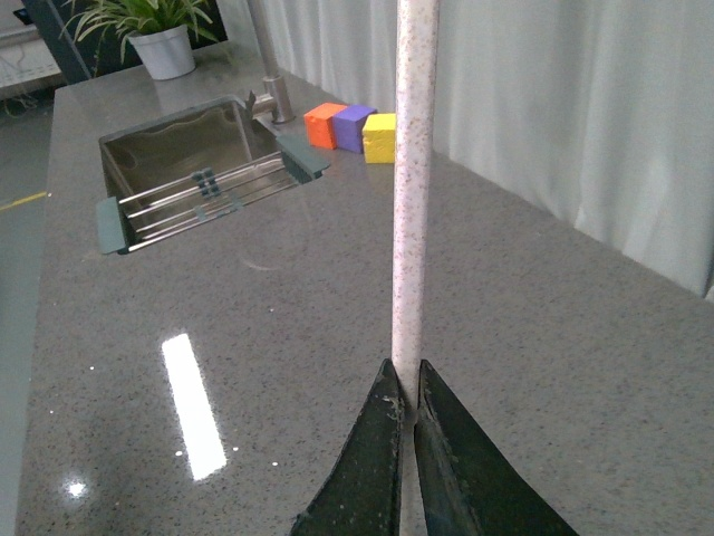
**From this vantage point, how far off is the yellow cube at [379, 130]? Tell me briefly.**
27.9 inches.

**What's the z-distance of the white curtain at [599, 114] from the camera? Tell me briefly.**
It's about 18.3 inches away.

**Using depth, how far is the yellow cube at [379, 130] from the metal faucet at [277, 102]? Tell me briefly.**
I'd say 12.9 inches.

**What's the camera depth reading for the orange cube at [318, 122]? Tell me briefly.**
Depth: 31.5 inches.

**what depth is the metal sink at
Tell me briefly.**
Roughly 33.4 inches.

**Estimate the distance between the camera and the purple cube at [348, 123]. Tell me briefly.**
Somewhere near 30.0 inches.

